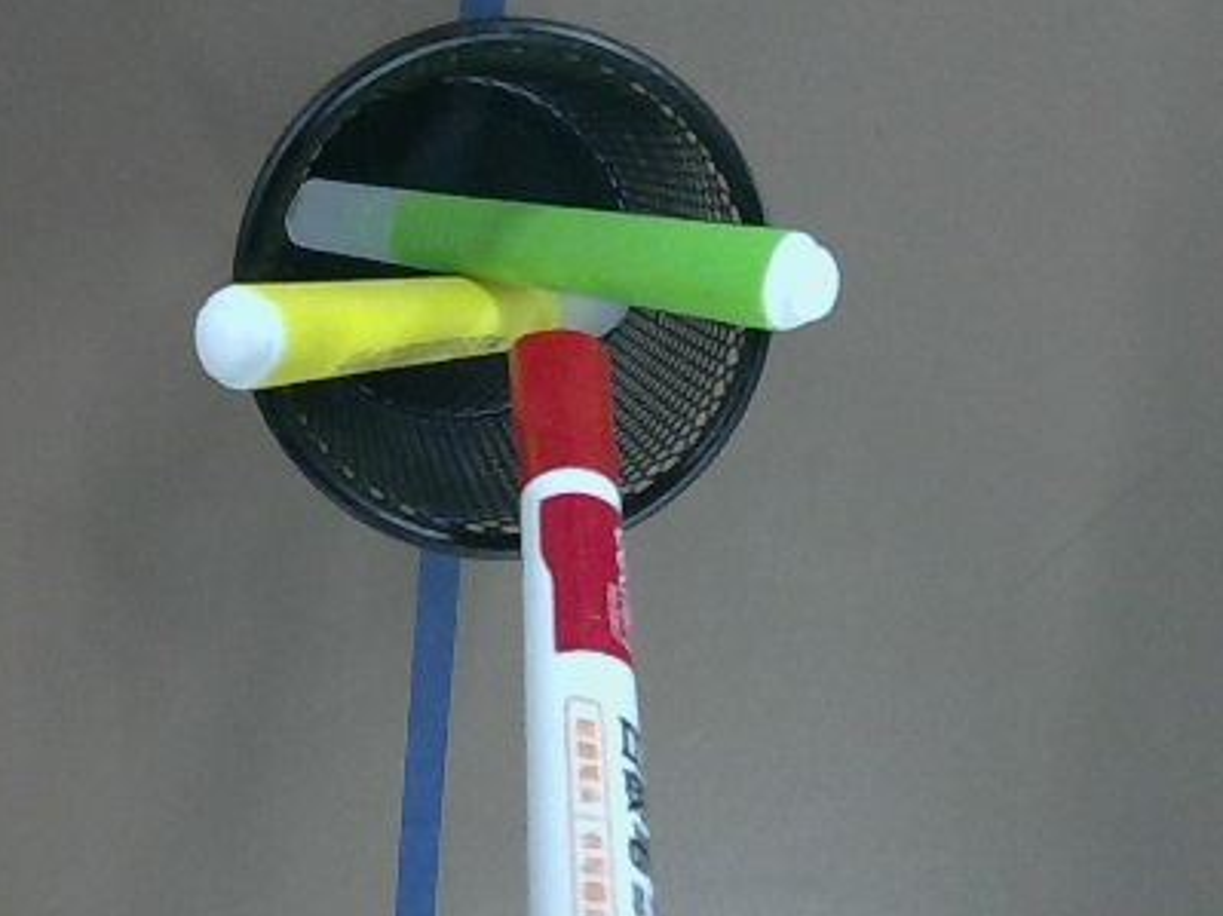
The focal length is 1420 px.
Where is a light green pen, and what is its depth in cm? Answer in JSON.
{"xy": [764, 277], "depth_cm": 19.3}
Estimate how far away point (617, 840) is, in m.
0.168
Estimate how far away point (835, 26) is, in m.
0.324
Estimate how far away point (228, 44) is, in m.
0.310
